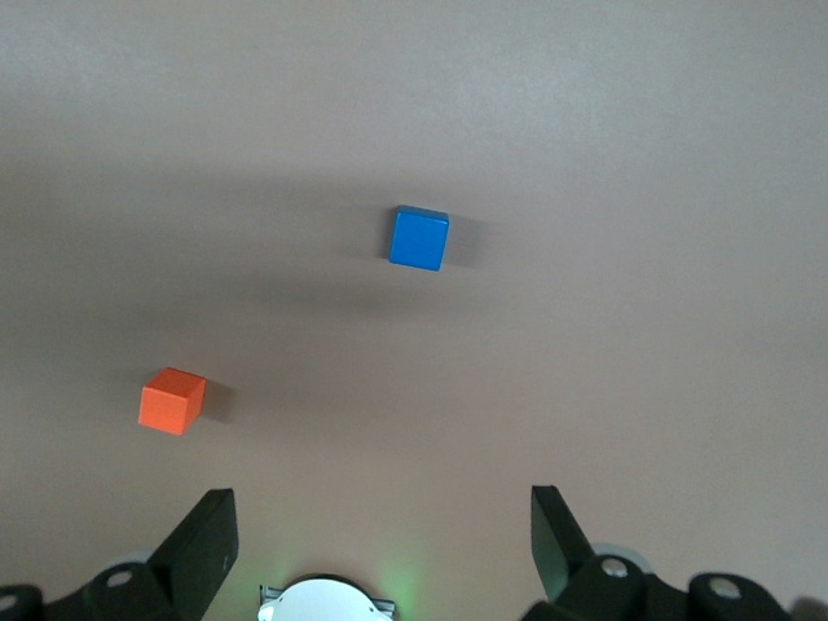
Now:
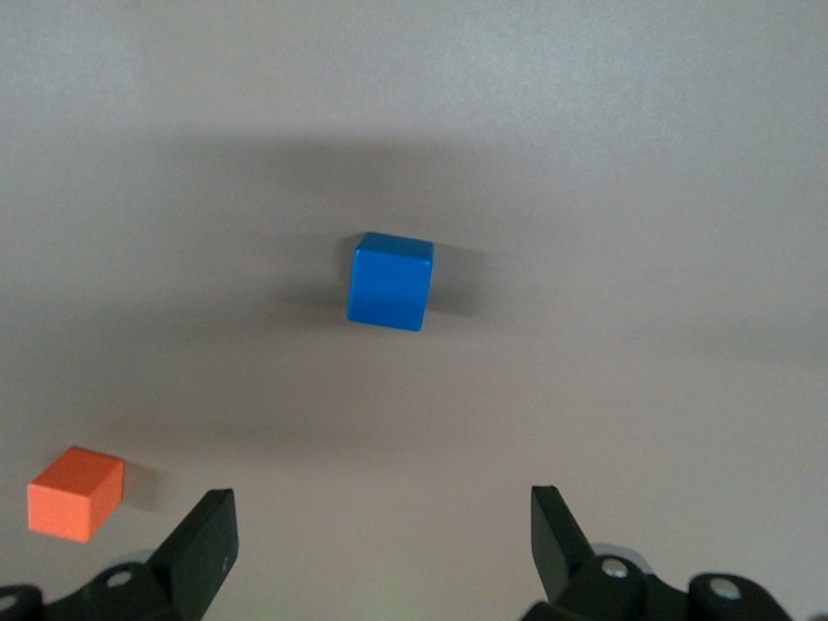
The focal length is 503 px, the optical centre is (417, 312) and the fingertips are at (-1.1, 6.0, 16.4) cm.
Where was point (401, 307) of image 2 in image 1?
[425, 254]
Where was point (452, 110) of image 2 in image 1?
[463, 123]
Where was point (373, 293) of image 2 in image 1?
[406, 244]
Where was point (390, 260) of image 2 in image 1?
[419, 220]
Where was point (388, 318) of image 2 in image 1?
[417, 261]
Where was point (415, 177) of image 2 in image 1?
[437, 168]
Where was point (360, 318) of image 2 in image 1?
[397, 261]
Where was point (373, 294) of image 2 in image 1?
[406, 245]
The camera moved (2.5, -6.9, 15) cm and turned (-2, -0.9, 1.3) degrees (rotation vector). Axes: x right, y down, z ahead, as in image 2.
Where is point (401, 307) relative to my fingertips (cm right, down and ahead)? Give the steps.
In image 1: (425, 254)
Lens distortion: small
With the camera's turn undone = (425, 254) rotated by (2, 0.9, -1.3) degrees = (431, 236)
Shift in y = 236 - 307 = -71 px
Pixels from centre = 236 - 312 = -76 px
Depth = (focal length * move down - pixels from centre * move ahead) / shift = (503 * (-6.9) - (-76) * 15) / (-71) = (-3470.7 - (-1140)) / (-71) = -2330.7 / (-71) = 32.8 cm
Right of the camera = (x - centre x) * depth / focal length = (401 - 417) * 32.8 / 503 = -1.0 cm
Down from the camera = (y - centre y) * depth / focal length = (307 - 312) * 32.8 / 503 = -0.3 cm
Offset = (right, down, depth) - fingertips = (-1.0, -0.3, 32.8) - (-1.1, 6.0, 16.4) = (0.1, -6.3, 16.4) cm
Between the fingers? no
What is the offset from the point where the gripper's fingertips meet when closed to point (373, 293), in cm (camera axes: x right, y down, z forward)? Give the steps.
In image 1: (406, 244)
Lens distortion: small
With the camera's turn undone = (406, 244) rotated by (2, 0.9, -1.3) degrees = (412, 226)
Shift in y = 226 - 293 = -67 px
Pixels from centre = 226 - 312 = -86 px
Depth = (focal length * move down - pixels from centre * move ahead) / shift = (503 * (-6.9) - (-86) * 15) / (-67) = (-3470.7 - (-1290)) / (-67) = -2180.7 / (-67) = 32.5 cm
Right of the camera = (x - centre x) * depth / focal length = (373 - 417) * 32.5 / 503 = -2.8 cm
Down from the camera = (y - centre y) * depth / focal length = (293 - 312) * 32.5 / 503 = -1.2 cm
Offset = (right, down, depth) - fingertips = (-2.8, -1.2, 32.5) - (-1.1, 6.0, 16.4) = (-1.7, -7.2, 16.1) cm
Between the fingers? no
